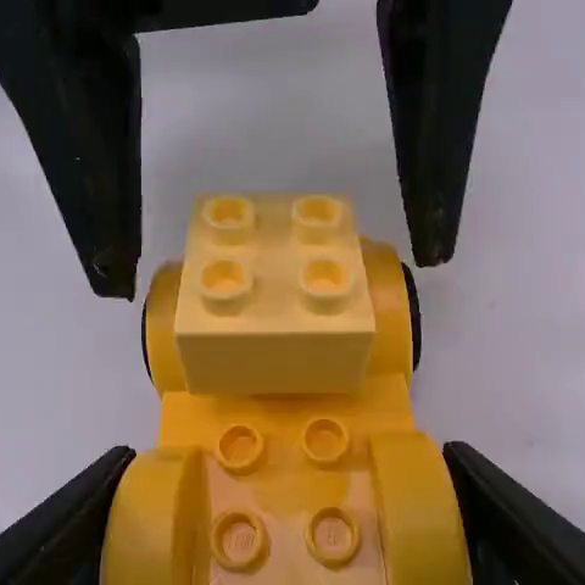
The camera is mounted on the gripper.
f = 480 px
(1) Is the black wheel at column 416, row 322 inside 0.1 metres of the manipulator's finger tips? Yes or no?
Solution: yes
